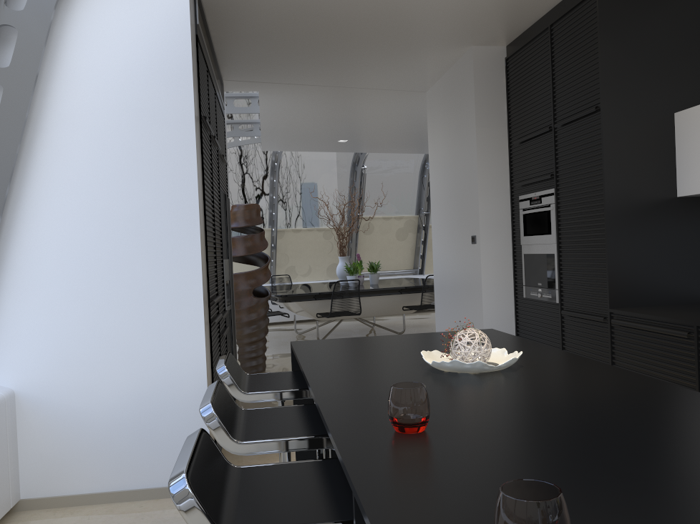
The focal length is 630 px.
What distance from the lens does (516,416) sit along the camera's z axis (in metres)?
1.54

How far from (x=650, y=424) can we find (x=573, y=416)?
0.55 feet

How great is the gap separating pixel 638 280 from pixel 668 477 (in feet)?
9.92

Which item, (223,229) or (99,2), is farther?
(223,229)

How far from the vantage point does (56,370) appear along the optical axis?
10.9ft

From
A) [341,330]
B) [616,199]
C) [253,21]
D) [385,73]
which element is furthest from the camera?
[341,330]

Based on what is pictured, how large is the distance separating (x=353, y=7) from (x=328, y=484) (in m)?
3.56

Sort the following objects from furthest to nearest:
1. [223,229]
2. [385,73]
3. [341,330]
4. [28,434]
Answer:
[341,330] > [385,73] > [223,229] > [28,434]

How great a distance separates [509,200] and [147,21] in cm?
313

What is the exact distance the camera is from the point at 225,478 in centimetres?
148

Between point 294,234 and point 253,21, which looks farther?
point 294,234

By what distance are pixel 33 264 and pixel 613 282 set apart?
328cm

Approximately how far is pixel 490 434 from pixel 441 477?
0.29 metres

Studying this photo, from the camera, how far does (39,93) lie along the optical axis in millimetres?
3283

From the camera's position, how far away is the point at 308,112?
290 inches

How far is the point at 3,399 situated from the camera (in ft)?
10.3

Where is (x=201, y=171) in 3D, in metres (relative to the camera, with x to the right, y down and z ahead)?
(-0.85, -0.52, 3.61)

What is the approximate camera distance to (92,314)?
333 cm

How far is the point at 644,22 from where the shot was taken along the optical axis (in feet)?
12.7

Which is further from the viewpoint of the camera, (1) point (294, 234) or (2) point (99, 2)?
(1) point (294, 234)

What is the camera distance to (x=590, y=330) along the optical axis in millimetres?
4086

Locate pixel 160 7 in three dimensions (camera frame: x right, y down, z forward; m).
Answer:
(-1.00, -1.35, 3.36)

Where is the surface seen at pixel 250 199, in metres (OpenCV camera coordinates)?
(-1.78, -1.11, 11.31)
